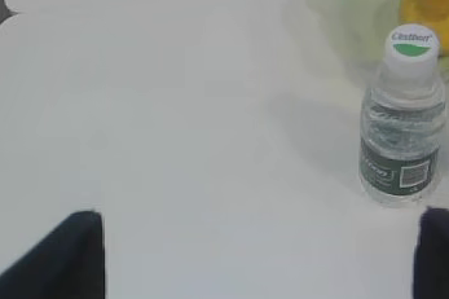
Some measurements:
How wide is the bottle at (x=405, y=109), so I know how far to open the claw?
About 56 millimetres

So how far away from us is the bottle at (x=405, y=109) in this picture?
About 412 millimetres

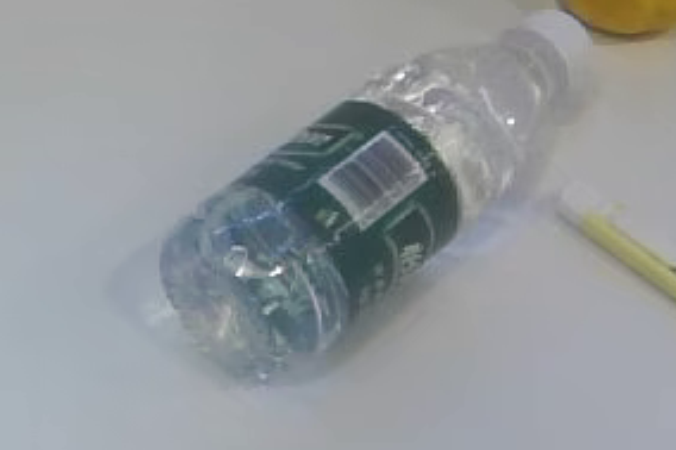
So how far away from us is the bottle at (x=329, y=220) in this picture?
About 348 millimetres

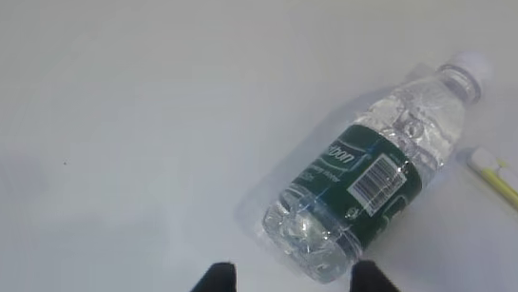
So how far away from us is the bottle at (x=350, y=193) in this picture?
About 258 millimetres

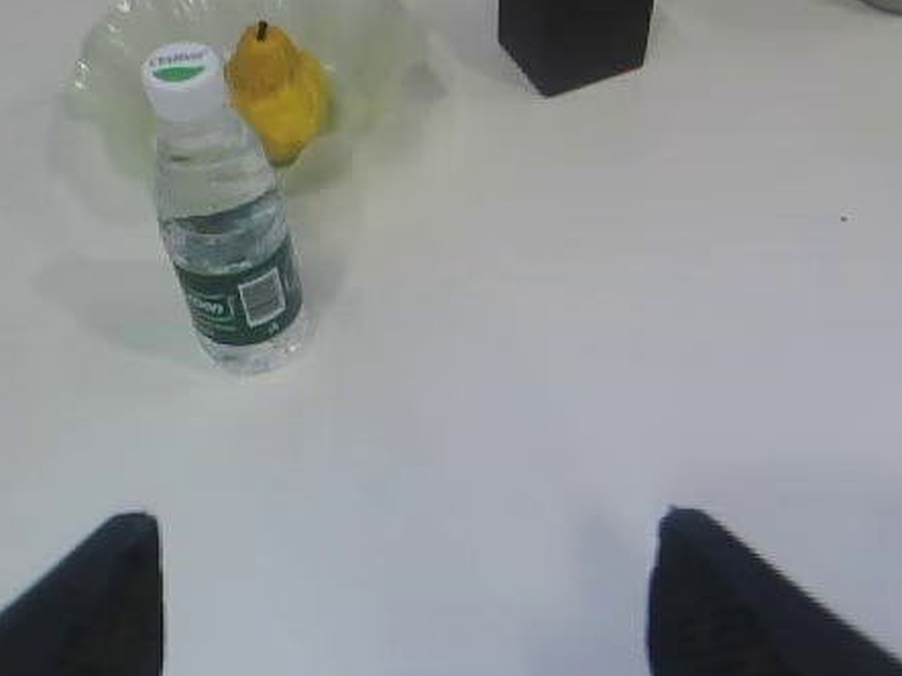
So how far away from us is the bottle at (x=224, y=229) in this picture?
About 444 millimetres

